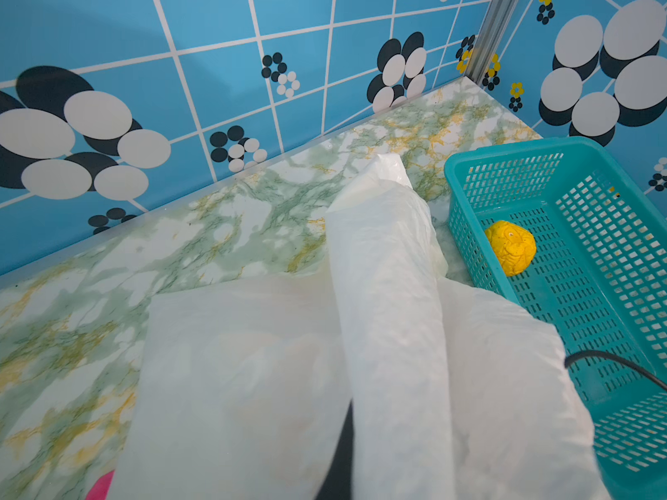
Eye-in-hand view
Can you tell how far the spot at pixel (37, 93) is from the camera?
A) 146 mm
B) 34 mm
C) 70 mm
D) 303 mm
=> D
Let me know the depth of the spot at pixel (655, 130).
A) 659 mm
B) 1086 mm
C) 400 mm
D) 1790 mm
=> C
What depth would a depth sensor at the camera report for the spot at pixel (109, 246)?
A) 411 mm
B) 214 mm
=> A
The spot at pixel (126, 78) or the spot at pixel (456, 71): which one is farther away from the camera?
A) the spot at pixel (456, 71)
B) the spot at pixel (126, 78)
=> A
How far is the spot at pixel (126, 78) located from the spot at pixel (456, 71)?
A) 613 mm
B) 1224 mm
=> A
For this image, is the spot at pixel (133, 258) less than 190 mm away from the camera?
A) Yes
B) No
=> B
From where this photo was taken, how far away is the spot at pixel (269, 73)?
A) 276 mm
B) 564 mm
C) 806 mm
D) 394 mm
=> D
